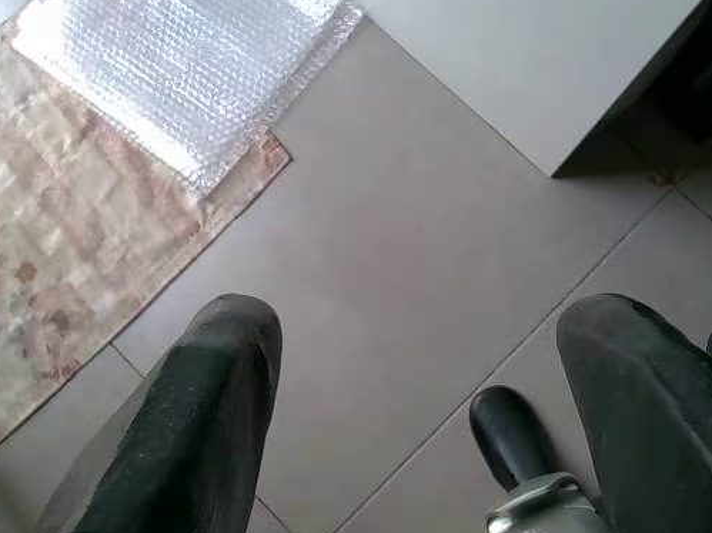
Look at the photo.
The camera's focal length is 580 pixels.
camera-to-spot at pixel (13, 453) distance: 72.3 cm
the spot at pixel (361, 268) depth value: 67.0 cm
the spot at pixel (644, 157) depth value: 63.1 cm
